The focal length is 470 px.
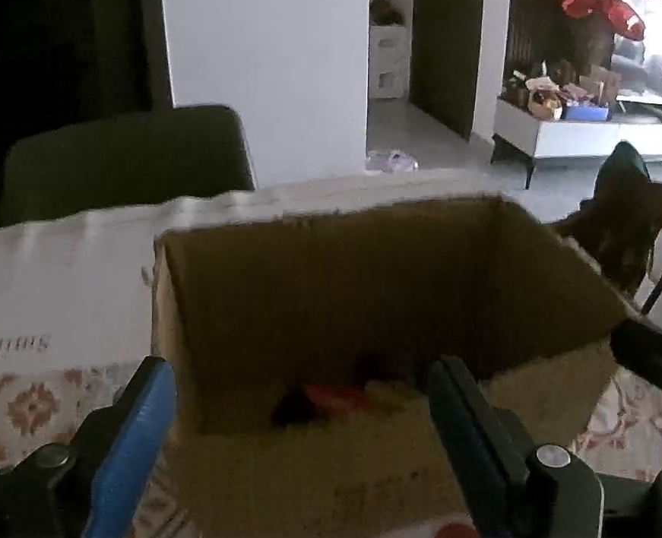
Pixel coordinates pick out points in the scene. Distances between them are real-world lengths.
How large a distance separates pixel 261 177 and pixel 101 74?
24.69 inches

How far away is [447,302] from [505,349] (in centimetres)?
5.7

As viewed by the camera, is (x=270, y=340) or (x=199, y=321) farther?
(x=270, y=340)

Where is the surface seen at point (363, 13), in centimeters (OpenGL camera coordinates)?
(10.6, 75.0, -123.0)

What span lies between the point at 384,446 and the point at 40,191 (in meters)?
0.60

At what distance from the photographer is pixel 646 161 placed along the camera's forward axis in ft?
8.04

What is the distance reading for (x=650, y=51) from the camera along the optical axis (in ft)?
7.60

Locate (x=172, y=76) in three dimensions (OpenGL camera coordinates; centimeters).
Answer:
(-43.9, 53.7, -117.5)

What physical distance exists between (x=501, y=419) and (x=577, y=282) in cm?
19.0

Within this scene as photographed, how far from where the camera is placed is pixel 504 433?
0.08 metres

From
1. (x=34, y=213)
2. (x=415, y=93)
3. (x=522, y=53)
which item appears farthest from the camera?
(x=415, y=93)

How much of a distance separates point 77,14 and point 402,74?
2711 millimetres

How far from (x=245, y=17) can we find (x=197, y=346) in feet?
3.70

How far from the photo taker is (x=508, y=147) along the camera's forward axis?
236.7 cm

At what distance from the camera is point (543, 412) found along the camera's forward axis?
8.07 inches

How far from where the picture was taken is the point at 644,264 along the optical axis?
24.63 inches

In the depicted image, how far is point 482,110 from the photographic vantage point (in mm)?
2576

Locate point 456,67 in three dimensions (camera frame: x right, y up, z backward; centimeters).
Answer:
(82.8, 128.9, -274.9)

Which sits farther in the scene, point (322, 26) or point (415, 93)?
point (415, 93)

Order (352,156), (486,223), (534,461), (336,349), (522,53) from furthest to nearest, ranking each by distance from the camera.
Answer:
1. (522,53)
2. (352,156)
3. (336,349)
4. (486,223)
5. (534,461)

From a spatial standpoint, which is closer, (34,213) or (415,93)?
(34,213)

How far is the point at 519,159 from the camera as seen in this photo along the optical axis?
2383 mm

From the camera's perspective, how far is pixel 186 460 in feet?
0.51
